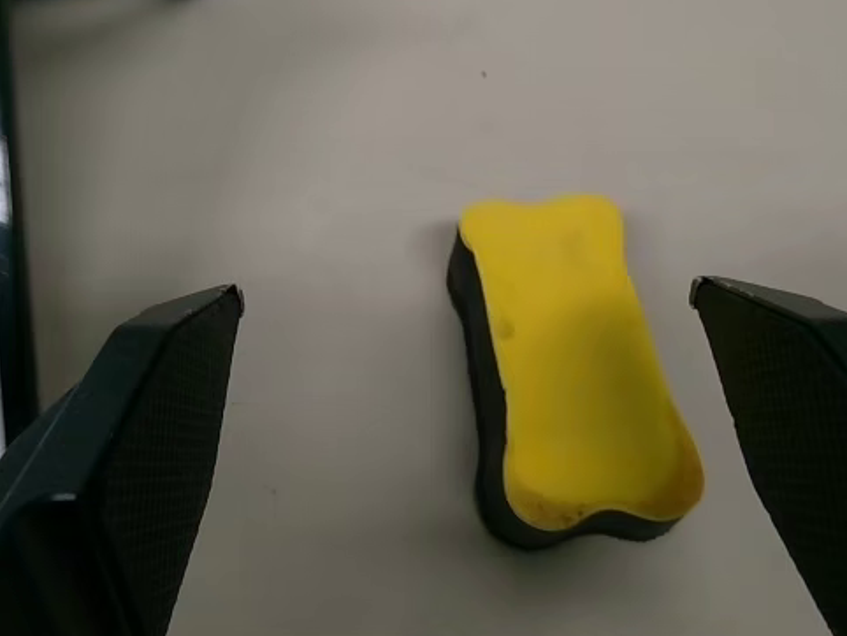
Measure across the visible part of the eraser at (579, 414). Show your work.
Real size ≈ 6.7 cm
Edges: (551, 200), (595, 532)
Size in the image = √((595 - 551)² + (532 - 200)²) = 335 px
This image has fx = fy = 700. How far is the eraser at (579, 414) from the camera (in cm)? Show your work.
Distance from the camera = focal length · real size / size in the image = 700 · 6.7 / 335 = 14.0 cm
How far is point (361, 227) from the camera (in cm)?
16.4
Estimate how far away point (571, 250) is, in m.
0.144
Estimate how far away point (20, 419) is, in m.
0.113
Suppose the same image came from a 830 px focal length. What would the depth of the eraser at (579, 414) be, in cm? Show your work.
Distance from the camera = focal length · real size / size in the image = 830 · 6.7 / 335 = 16.6 cm
